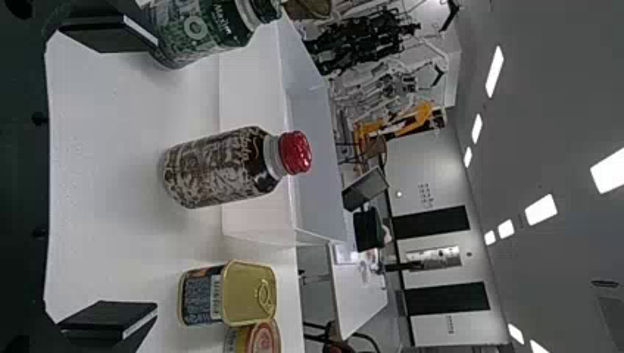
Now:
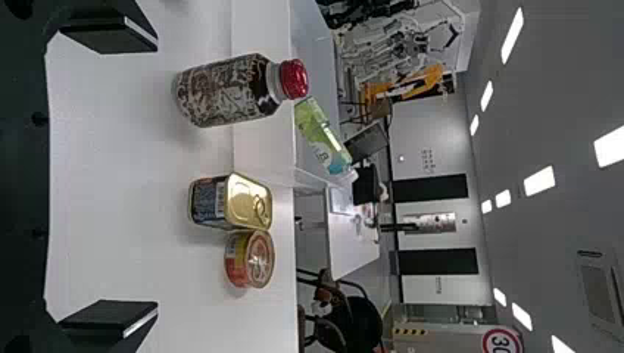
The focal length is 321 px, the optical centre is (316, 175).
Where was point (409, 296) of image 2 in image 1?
[420, 338]
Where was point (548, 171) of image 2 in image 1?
[548, 199]
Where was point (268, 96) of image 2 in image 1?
[266, 172]
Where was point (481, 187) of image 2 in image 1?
[482, 218]
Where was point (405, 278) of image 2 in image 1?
[414, 319]
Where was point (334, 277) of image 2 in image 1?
[343, 333]
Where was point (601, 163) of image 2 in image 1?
[601, 190]
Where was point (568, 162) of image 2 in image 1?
[568, 189]
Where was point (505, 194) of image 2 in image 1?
[507, 225]
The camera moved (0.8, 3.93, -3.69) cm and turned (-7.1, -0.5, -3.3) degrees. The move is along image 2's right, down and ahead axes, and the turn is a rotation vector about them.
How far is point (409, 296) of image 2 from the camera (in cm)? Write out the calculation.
In image 1: (420, 338)
Lens distortion: small
Corrected for the turn = (420, 338) rotated by (7.1, 0.5, 3.3) degrees = (409, 296)
Shift in x = 409 − 409 = 0 px, too small to triangulate
Depth ≈ 904.7 cm
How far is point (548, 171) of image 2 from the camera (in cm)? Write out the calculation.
In image 1: (548, 199)
Lens distortion: small
Corrected for the turn = (548, 199) rotated by (7.1, 0.5, 3.3) degrees = (551, 173)
Shift in x = 551 − 548 = 3 px, too small to triangulate
Depth ≈ 430.3 cm
